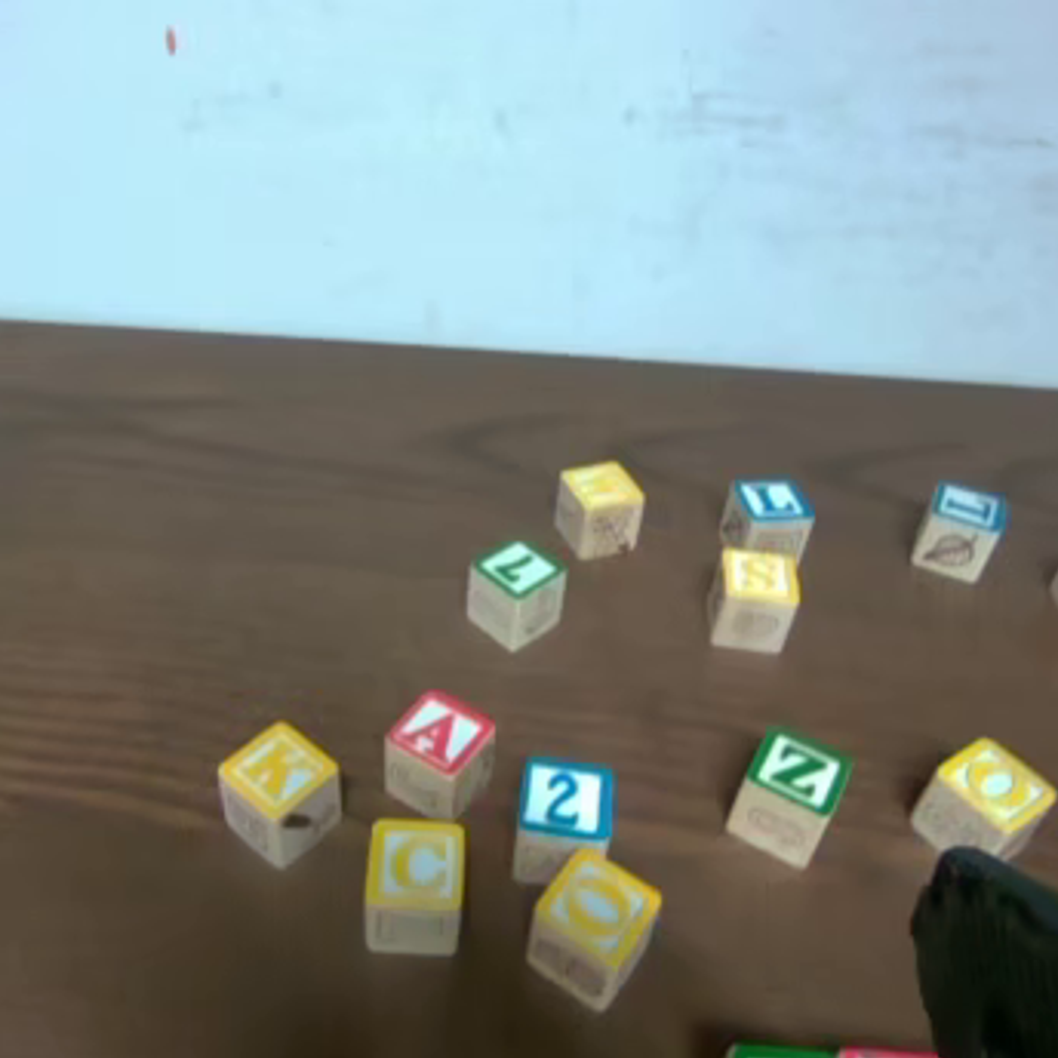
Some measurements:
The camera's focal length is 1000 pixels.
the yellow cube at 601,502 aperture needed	0.04 metres
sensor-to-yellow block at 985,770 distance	0.34 metres
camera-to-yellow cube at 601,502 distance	0.45 metres
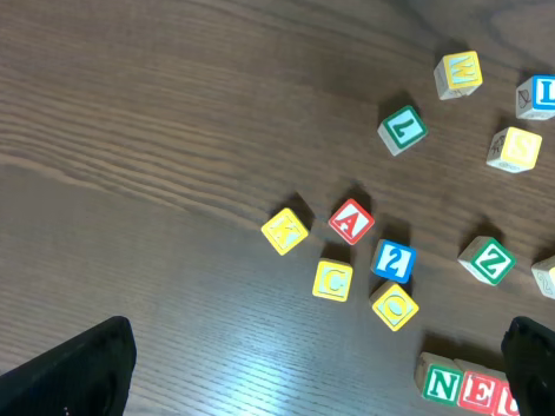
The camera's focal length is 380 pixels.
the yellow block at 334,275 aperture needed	0.03 metres
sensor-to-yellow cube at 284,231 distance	0.33 metres
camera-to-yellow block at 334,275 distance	0.32 metres
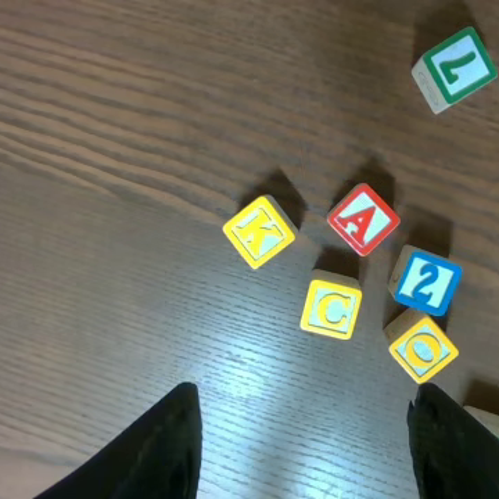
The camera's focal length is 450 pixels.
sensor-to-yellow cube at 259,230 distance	0.25 metres
